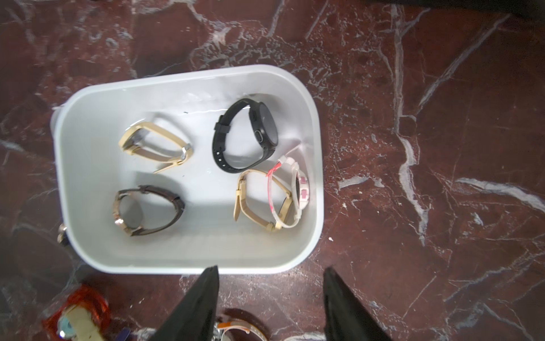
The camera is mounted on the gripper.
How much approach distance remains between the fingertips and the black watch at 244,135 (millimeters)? 151mm
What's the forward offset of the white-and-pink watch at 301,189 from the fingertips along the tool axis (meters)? 0.092m
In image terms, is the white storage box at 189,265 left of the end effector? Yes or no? yes
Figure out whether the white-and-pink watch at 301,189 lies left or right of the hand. right
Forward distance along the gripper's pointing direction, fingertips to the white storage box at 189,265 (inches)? 2.2in
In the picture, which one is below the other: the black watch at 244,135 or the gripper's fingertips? the gripper's fingertips
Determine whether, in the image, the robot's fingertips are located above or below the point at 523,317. above
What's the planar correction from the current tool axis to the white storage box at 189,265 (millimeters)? 72mm left; 64mm down
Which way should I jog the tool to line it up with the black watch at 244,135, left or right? left
